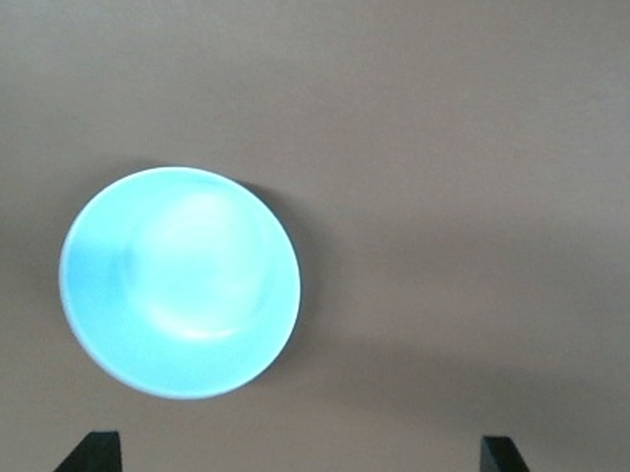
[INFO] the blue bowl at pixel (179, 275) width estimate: 119 mm.
